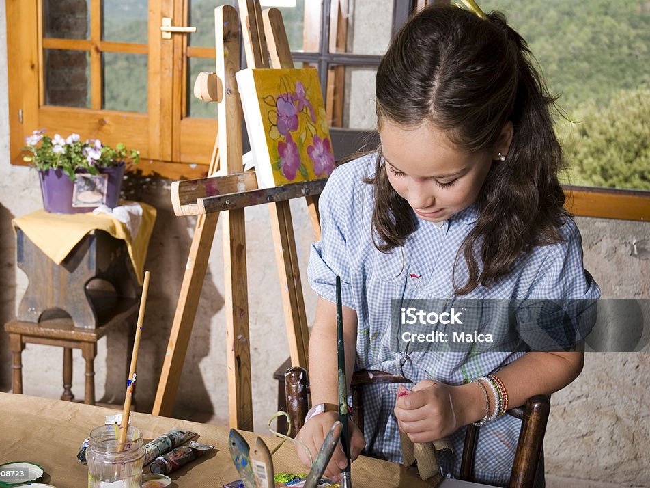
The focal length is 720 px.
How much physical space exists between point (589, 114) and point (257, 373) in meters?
3.32

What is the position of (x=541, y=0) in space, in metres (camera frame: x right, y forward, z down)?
(1.64, 5.45, -1.84)

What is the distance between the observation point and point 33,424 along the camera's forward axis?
126cm

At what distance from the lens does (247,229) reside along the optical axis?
3.02m

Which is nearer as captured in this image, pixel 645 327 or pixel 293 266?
pixel 293 266

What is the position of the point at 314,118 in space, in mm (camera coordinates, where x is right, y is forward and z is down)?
(-32, 2189, -382)

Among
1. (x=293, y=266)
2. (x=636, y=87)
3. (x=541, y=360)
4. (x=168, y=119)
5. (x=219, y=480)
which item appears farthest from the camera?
(x=636, y=87)

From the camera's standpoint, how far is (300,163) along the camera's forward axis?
207 centimetres

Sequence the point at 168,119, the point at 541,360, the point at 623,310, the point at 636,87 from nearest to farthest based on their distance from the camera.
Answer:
the point at 541,360, the point at 623,310, the point at 168,119, the point at 636,87

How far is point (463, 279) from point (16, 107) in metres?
2.47

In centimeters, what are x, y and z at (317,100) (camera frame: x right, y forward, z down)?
(-2, 223, -44)

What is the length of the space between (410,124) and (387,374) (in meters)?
0.54

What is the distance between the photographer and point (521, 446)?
3.90ft

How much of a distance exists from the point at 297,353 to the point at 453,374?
0.82m

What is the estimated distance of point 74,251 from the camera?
273cm

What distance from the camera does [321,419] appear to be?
119 cm

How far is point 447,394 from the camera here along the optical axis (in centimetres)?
118

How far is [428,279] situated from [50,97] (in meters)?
2.39

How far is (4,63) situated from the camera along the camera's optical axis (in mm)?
3117

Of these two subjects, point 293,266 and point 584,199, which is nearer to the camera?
point 293,266

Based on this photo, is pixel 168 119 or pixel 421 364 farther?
pixel 168 119

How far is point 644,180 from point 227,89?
10.5 ft

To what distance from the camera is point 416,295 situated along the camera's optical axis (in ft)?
4.59
